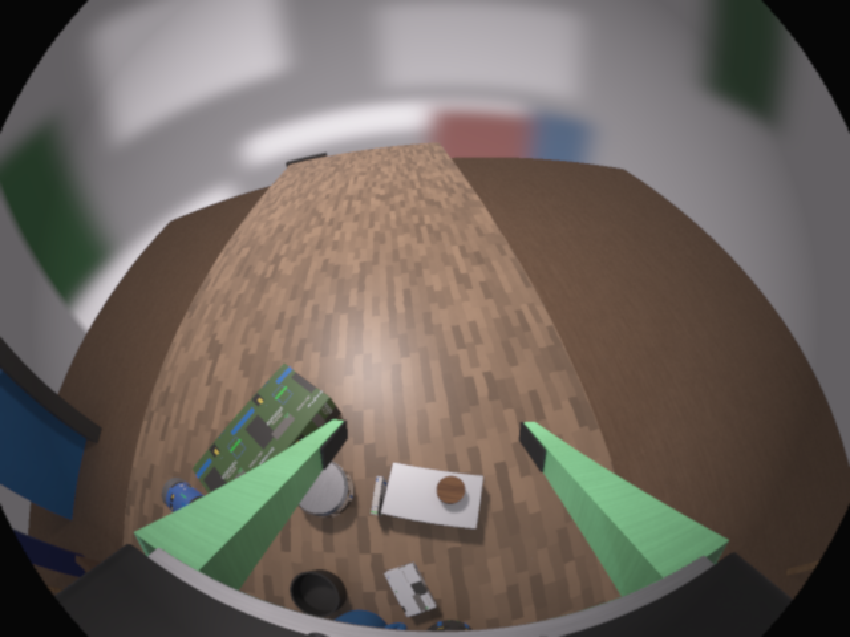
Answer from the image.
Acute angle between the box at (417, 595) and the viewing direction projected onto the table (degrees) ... 22
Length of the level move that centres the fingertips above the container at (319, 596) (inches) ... 8.7
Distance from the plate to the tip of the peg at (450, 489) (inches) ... 0.6
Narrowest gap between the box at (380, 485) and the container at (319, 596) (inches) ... 4.3
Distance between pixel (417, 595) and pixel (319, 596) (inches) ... 5.3
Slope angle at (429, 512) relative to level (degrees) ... 0
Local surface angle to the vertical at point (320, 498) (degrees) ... 90
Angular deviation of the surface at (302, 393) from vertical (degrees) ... 90
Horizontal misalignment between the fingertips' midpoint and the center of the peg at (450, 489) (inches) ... 0.7
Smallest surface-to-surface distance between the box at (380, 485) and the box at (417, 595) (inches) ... 3.0
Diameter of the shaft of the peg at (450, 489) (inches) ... 1.4
